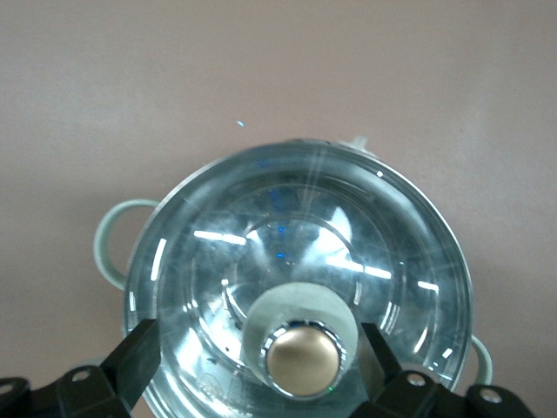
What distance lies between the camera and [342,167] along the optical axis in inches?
8.29

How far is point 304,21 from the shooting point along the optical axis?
352 mm

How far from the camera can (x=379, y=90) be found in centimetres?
35.7

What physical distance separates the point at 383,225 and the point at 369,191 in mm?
26

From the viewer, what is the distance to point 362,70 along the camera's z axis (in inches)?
14.00

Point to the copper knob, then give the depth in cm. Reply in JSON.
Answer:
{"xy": [303, 357], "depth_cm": 16.2}

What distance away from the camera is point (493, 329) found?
0.369 m

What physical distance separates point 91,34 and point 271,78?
0.193 m

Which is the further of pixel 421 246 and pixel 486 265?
pixel 486 265

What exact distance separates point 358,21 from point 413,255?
26.7 centimetres

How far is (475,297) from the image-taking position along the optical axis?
0.367m

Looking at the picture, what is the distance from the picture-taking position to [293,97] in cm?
35.5

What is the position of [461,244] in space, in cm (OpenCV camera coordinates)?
(19.6, 3.4, 36.5)

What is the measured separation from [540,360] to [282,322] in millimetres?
367

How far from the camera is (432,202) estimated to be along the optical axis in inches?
14.28

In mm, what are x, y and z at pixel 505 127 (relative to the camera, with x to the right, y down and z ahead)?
(242, -92, 362)

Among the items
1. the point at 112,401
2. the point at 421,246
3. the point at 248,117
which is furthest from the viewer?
the point at 248,117

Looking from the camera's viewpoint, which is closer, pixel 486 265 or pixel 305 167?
pixel 305 167
